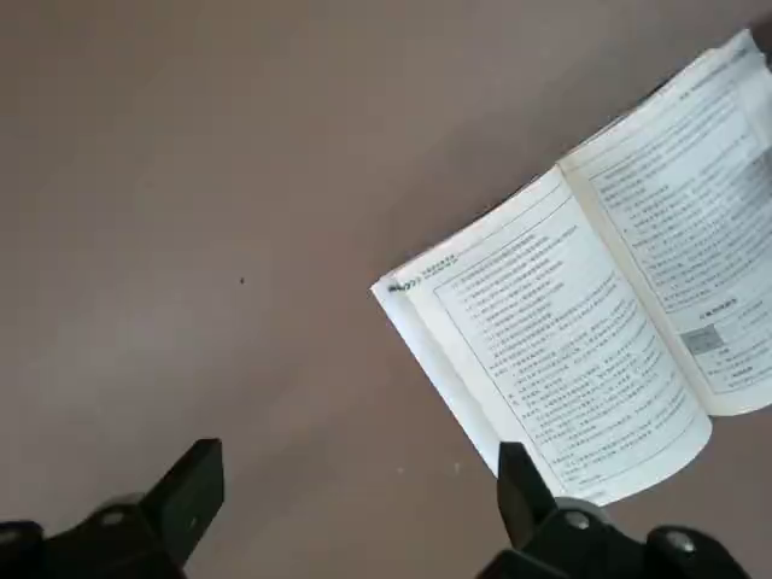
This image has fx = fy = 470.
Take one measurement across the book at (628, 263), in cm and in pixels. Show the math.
Actual span ≈ 23.9 cm
Edge pixels: (558, 162), (733, 414)
Apparent span = √((733 - 558)² + (414 - 162)²) = 307 px
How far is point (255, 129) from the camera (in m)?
0.335
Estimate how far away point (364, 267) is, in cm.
35.2
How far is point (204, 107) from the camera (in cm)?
33.2
